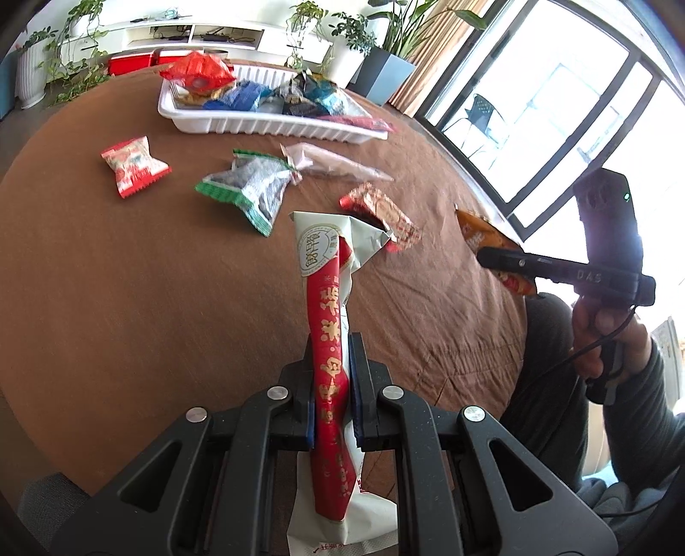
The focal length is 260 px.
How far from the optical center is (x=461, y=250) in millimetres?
287

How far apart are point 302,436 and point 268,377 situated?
8.0 cm

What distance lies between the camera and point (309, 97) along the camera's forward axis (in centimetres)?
32.2

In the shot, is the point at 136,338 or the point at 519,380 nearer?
the point at 136,338

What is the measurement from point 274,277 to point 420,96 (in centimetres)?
313.9

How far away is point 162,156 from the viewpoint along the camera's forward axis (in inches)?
7.43

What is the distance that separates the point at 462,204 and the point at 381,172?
168mm

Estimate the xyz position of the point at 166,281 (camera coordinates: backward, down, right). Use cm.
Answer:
(-13.8, 0.4, -10.1)

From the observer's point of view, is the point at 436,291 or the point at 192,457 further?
the point at 436,291

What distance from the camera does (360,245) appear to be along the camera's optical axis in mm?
125

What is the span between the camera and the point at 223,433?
0.200ft

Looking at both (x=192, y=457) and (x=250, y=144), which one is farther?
(x=250, y=144)

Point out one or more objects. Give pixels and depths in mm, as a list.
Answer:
- brown table (128, 278): 126 mm

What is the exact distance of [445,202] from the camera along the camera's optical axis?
0.342 m

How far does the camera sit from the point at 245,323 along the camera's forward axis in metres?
0.147

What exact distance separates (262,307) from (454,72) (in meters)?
3.327

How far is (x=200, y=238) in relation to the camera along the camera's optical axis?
0.165 meters

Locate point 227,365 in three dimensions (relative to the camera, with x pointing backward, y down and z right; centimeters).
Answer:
(-13.0, 5.0, -5.7)
